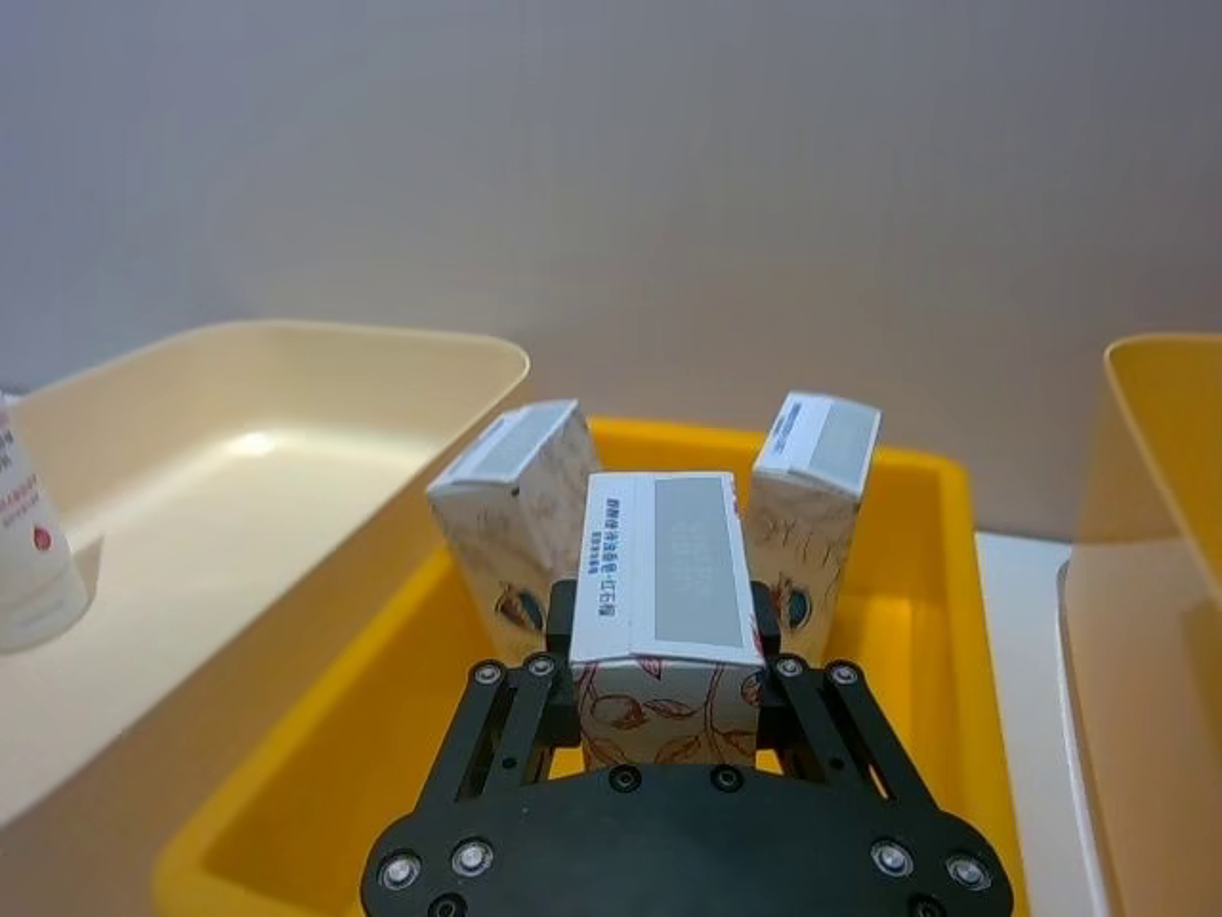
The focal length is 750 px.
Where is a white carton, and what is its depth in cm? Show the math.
Pixel: (663, 654)
Edges: (575, 619), (752, 617)
Apparent size = sqrt((752 - 575)^2 + (619 - 617)^2) = 177 px
Physical size ≈ 3.4 cm
Depth = focal length * physical size / apparent size = 750 * 3.4 / 177 = 14.4 cm
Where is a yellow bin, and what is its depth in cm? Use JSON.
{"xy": [277, 845], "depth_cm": 18.5}
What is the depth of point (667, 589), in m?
0.151
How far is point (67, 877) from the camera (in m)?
0.184
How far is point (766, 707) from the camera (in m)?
0.144
